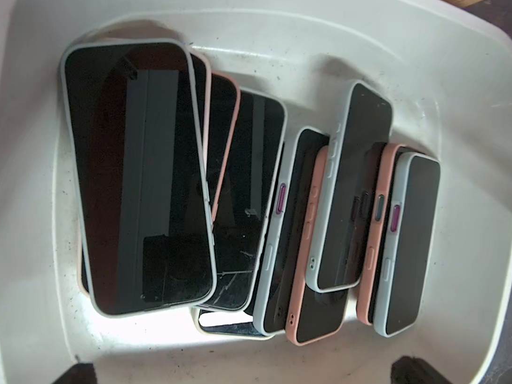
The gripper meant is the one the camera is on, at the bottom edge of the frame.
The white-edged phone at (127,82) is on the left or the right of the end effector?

The white-edged phone at (127,82)? left.

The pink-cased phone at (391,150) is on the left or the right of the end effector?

The pink-cased phone at (391,150)? right.

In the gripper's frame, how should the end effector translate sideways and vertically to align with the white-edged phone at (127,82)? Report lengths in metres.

Shift 0.071 m to the left and 0.060 m up.

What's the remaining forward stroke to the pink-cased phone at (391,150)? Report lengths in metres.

The pink-cased phone at (391,150) is 0.188 m ahead.

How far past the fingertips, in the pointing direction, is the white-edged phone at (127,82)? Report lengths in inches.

5.2 in.

